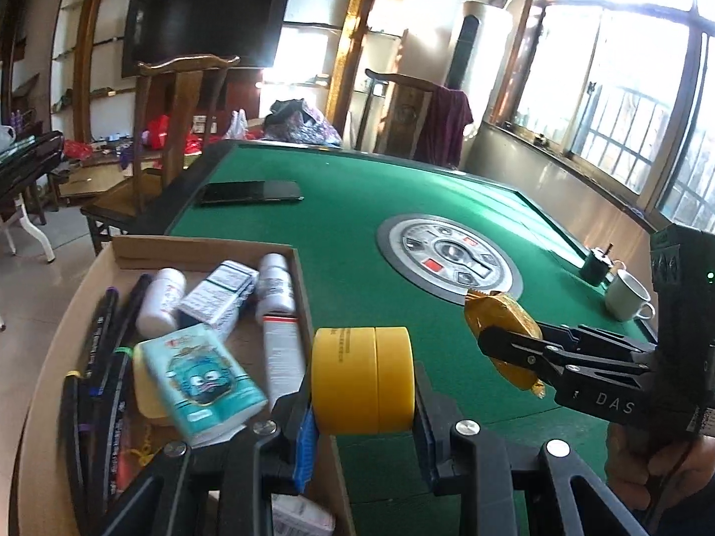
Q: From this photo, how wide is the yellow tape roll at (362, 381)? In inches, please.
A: 1.3 inches
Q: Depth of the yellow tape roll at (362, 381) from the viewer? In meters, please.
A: 0.090 meters
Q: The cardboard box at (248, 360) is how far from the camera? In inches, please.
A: 8.9 inches
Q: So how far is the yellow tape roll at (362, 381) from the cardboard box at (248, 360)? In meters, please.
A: 0.165 meters
